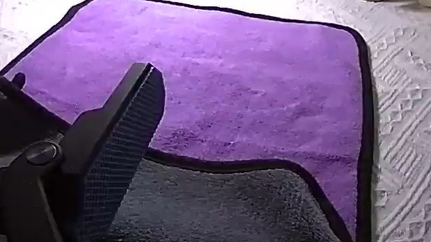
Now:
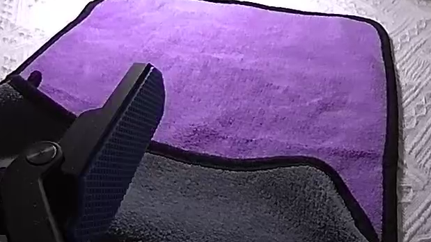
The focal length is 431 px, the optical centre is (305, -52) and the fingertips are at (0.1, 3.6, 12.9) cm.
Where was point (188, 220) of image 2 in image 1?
[167, 219]
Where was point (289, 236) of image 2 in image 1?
[265, 236]
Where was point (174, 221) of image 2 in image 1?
[153, 220]
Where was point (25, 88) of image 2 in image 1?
[9, 89]
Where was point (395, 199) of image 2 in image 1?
[369, 203]
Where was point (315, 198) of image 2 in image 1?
[290, 199]
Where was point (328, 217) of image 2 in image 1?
[303, 218]
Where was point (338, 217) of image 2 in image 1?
[312, 218]
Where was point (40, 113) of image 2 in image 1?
[23, 114]
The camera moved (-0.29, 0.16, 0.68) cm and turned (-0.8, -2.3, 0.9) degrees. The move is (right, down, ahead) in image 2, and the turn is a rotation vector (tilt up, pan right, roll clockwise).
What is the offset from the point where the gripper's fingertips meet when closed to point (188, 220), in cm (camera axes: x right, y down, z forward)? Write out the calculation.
In image 1: (167, 219)
Lens distortion: too large to triangulate
Estimated depth ≈ 17.7 cm
Right of the camera ≈ -5.8 cm
Down from the camera ≈ 13.5 cm
From the fingertips = (right, down, depth) - fingertips = (-5.8, 13.5, 17.7) - (0.1, 3.6, 12.9) = (-5.9, 9.9, 4.8) cm
If I closed now, would that point be between the fingertips? no
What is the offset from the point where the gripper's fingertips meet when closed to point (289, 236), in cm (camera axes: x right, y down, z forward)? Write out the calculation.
In image 1: (265, 236)
Lens distortion: too large to triangulate
Estimated depth ≈ 17.7 cm
Right of the camera ≈ -0.8 cm
Down from the camera ≈ 14.1 cm
From the fingertips = (right, down, depth) - fingertips = (-0.8, 14.1, 17.7) - (0.1, 3.6, 12.9) = (-0.9, 10.5, 4.8) cm
If I closed now, would that point be between the fingertips? no
